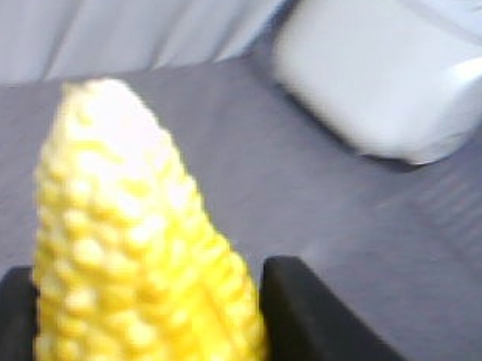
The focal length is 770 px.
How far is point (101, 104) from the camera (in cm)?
10.2
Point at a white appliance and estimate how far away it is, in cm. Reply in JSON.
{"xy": [409, 33], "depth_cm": 72.8}
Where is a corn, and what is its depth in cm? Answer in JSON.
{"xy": [152, 340], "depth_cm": 9.5}
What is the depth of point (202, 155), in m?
0.697
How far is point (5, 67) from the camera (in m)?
0.649
